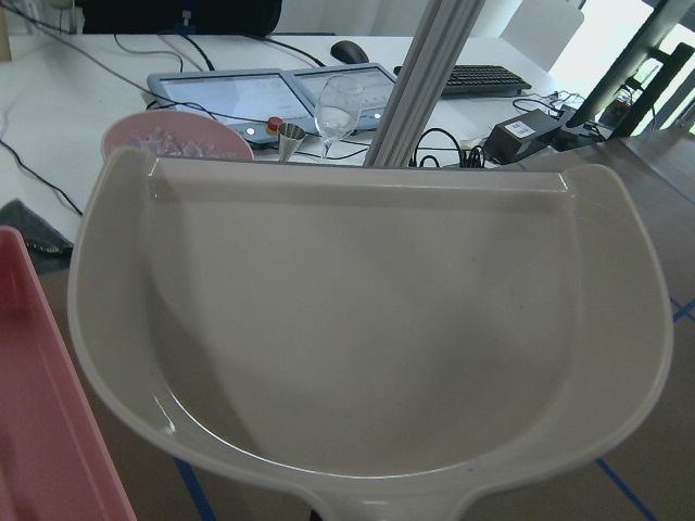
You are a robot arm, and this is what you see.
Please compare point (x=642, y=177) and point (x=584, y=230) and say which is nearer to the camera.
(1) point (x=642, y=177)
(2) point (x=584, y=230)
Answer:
2
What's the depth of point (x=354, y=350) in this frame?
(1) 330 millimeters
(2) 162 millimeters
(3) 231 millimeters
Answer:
3
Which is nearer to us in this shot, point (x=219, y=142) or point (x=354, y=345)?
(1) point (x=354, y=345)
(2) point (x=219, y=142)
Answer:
1
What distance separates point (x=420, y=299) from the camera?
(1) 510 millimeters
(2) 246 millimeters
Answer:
2
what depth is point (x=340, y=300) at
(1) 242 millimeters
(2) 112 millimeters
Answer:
1
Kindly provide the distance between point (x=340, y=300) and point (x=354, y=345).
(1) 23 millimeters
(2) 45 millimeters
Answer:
1
